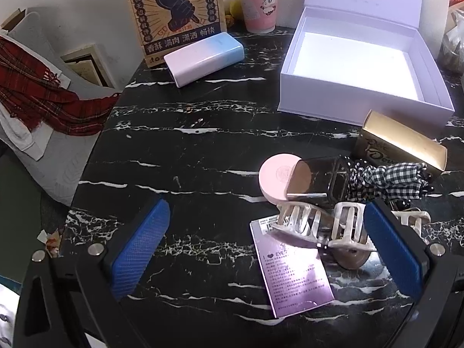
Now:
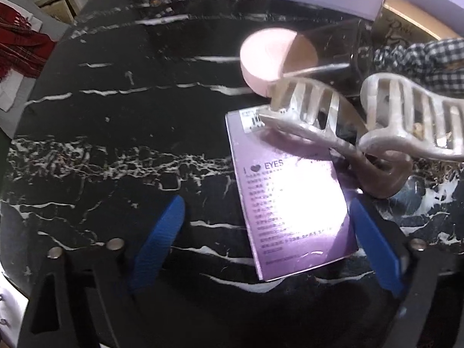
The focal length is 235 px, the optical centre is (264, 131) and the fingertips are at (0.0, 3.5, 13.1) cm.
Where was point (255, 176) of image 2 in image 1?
[270, 260]
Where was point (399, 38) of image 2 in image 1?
[376, 151]
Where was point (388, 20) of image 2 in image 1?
[367, 139]
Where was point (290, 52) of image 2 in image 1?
[293, 175]
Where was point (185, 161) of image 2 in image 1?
[224, 247]
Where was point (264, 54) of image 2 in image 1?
[275, 177]
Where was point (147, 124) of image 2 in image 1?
[195, 220]
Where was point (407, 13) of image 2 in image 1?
[383, 131]
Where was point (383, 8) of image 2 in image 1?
[363, 131]
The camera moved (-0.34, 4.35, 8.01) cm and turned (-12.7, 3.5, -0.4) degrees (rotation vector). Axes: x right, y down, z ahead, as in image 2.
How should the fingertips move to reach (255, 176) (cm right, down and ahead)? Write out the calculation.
In image 1: (270, 260)
Lens distortion: too large to triangulate
Estimated depth ≈ 11.6 cm
Right of the camera = (x − centre x) × depth ÷ focal length = (255 − 264) × 11.6 ÷ 235 = -0.4 cm
Down from the camera = (y − centre y) × depth ÷ focal length = (176 − 131) × 11.6 ÷ 235 = 2.2 cm
Offset = (right, down, depth) − fingertips = (-0.4, 2.2, 11.6) − (0.0, 3.5, 13.1) = (-0.4, -1.3, -1.5) cm
If I closed now, would that point be between the fingertips? maybe
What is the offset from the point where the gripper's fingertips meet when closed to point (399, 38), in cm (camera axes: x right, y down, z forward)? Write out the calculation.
In image 1: (376, 151)
Lens distortion: too large to triangulate
Estimated depth ≈ 15.3 cm
Right of the camera ≈ 10.7 cm
Down from the camera ≈ -7.3 cm
Offset = (right, down, depth) − fingertips = (10.7, -7.3, 15.3) − (0.0, 3.5, 13.1) = (10.7, -10.8, 2.2) cm
If I closed now, would that point be between the fingertips? no
